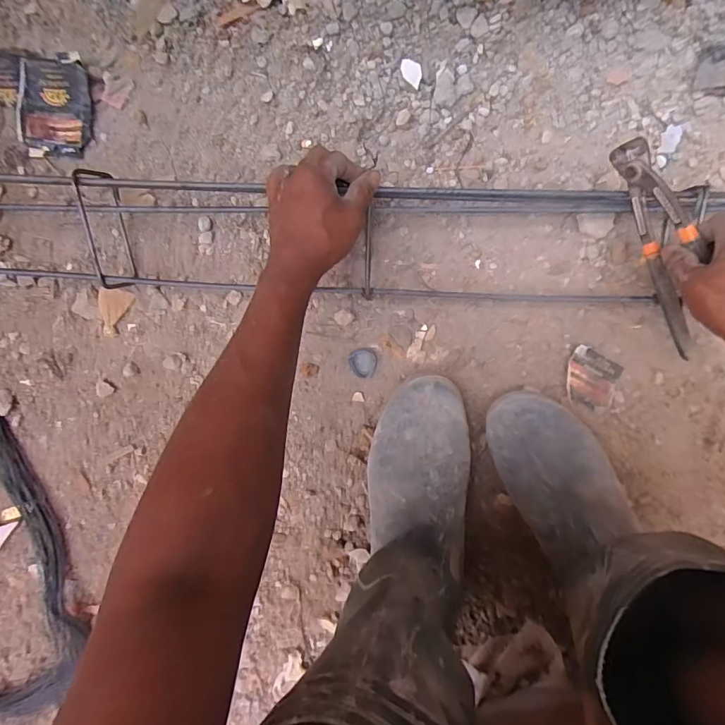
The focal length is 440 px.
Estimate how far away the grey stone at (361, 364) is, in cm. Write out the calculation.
Endpoints: (363, 347), (363, 378)
Real span: about 3.6 cm
Span in pixels = 378 - 347 = 31 px
Distance from the camera = focal length * real span / span in pixels = 440 * 3.6 / 31 = 51.1 cm
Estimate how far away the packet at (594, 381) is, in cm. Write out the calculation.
Endpoints: (593, 348), (573, 402)
Real span: about 6.5 cm
Span in pixels = sqrt((593 - 573)^2 + (402 - 348)^2) = 58 px
Distance from the camera = focal length * real span / span in pixels = 440 * 6.5 / 58 = 49.3 cm
